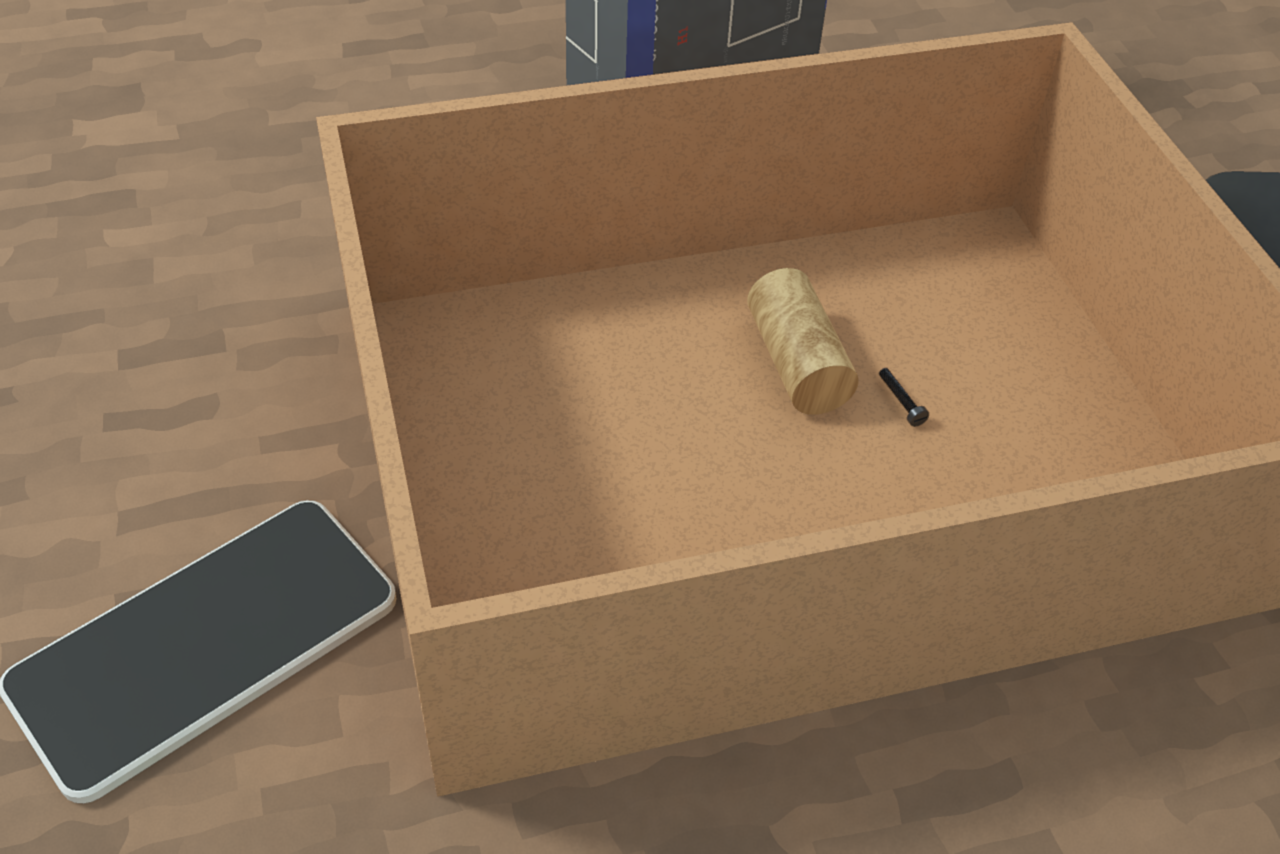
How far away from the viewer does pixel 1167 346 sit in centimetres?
68.3

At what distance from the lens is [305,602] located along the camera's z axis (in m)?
0.60

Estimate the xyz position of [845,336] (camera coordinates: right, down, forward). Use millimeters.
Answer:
(110, -49, 735)

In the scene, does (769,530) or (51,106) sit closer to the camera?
(769,530)

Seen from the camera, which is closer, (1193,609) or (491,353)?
(1193,609)

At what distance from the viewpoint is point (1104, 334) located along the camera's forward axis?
29.07 inches

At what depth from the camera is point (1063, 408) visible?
0.70 m

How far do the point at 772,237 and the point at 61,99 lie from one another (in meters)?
0.46

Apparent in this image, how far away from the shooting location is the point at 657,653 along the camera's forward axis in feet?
1.70

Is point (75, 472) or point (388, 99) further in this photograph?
point (388, 99)

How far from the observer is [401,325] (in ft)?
2.39

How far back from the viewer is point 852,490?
66.5 cm

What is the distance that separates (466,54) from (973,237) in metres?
0.35

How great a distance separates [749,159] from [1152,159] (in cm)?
20.3

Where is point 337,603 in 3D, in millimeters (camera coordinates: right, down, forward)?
(-134, 78, 605)

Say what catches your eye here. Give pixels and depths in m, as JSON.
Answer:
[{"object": "cylinder", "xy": [802, 342], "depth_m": 0.683}]

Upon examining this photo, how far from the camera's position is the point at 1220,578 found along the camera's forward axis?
0.59 m

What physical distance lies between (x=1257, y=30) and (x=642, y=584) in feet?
2.36
